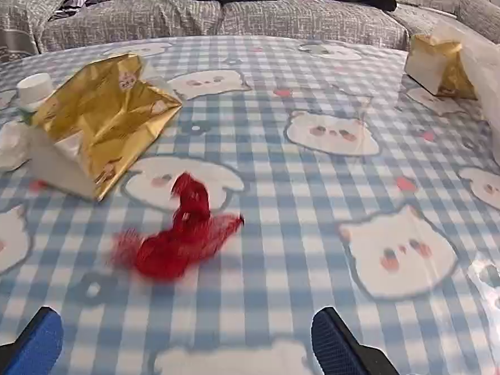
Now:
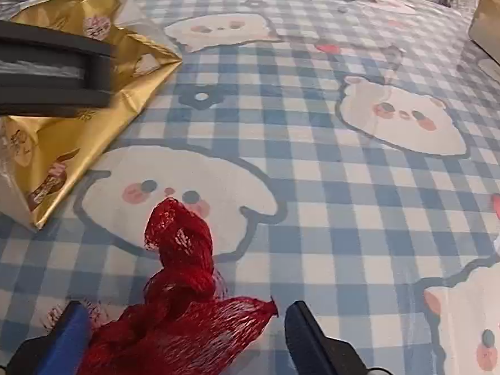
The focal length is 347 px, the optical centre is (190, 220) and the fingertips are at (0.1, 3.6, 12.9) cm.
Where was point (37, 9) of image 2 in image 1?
[91, 67]
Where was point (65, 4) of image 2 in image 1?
[107, 64]
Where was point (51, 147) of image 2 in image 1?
[102, 156]
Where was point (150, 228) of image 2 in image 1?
[175, 187]
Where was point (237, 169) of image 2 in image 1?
[220, 168]
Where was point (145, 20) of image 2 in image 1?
[158, 77]
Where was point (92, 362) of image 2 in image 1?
[144, 253]
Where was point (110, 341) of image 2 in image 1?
[153, 242]
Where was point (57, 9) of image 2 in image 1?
[102, 67]
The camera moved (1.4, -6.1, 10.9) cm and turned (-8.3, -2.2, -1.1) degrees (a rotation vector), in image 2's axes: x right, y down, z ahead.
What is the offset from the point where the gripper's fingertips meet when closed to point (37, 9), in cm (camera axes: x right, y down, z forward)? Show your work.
In image 1: (91, 67)
Lens distortion: too large to triangulate
Depth ~ 16.3 cm
Right of the camera ~ -9.1 cm
Down from the camera ~ -12.5 cm
From the fingertips = (right, down, depth) - fingertips = (-9.1, -12.5, 16.3) - (0.1, 3.6, 12.9) = (-9.2, -16.1, 3.4) cm
Between the fingers? no
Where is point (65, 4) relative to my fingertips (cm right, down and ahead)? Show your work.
In image 1: (107, 64)
Lens distortion: too large to triangulate
Depth ~ 17.8 cm
Right of the camera ~ -7.9 cm
Down from the camera ~ -13.7 cm
From the fingertips = (right, down, depth) - fingertips = (-7.9, -13.7, 17.8) - (0.1, 3.6, 12.9) = (-8.0, -17.3, 4.9) cm
Between the fingers? no
